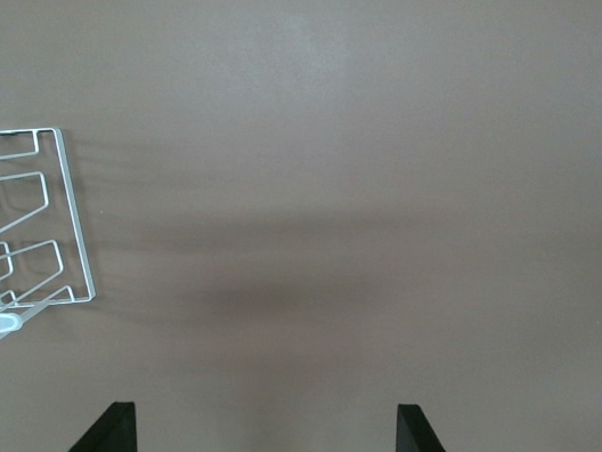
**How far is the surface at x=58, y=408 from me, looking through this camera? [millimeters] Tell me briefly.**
The surface at x=58, y=408 is at a depth of 638 millimetres.

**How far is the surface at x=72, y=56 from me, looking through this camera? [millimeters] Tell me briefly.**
The surface at x=72, y=56 is at a depth of 526 millimetres.

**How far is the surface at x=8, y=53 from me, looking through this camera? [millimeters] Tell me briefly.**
The surface at x=8, y=53 is at a depth of 525 millimetres.

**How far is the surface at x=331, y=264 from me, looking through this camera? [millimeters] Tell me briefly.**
The surface at x=331, y=264 is at a depth of 590 millimetres.

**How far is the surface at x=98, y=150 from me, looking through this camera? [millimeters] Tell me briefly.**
The surface at x=98, y=150 is at a depth of 552 millimetres.

